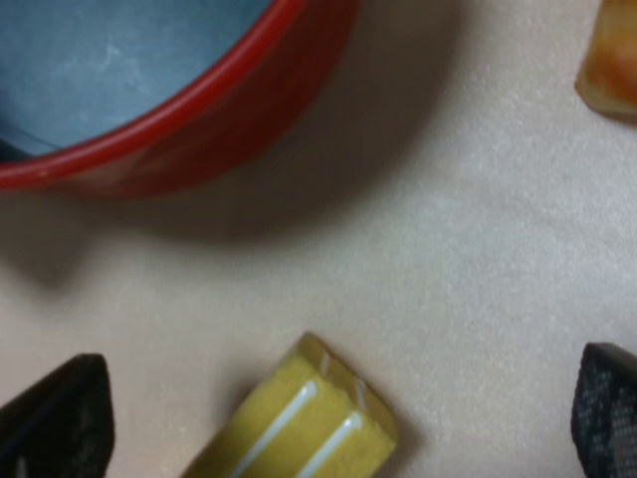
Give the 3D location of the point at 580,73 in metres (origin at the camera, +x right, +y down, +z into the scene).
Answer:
(0.064, -0.041, 0.152)

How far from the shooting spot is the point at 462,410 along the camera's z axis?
0.157 meters

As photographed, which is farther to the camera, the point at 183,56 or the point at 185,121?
the point at 183,56

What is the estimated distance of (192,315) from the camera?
0.164 m

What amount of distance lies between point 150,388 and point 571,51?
14.1cm

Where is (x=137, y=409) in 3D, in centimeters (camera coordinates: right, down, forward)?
(-4.9, 4.6, 16.5)

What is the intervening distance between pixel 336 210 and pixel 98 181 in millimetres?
62

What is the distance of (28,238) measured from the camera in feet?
0.550

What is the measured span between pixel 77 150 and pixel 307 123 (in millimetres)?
76

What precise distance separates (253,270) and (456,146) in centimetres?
6.2

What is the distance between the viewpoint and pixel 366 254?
16.0 centimetres

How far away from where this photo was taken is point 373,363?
0.159 metres

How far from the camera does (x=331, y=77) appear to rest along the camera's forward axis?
16.0 cm

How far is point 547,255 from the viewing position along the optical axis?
0.155 metres

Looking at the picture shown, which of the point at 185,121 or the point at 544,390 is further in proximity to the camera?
the point at 544,390

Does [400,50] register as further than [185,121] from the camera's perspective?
Yes

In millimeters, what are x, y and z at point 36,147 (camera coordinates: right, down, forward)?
(-77, -25, 166)

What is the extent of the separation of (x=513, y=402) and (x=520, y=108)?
0.075 metres

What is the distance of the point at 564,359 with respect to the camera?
0.155 metres

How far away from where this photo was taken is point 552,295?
0.509 feet

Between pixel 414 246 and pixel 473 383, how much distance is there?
3.8 centimetres
